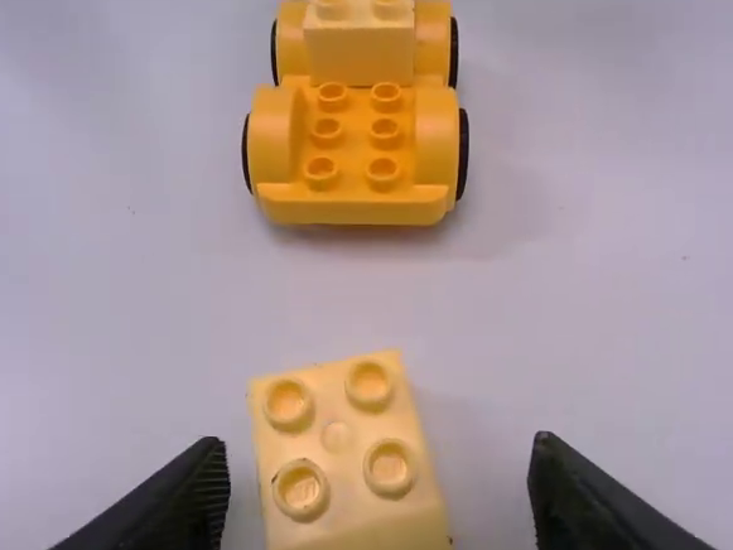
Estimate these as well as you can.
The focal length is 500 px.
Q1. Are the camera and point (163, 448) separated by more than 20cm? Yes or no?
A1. No

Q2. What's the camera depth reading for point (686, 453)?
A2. Approximately 10.7cm

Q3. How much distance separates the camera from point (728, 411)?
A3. Approximately 11.2cm

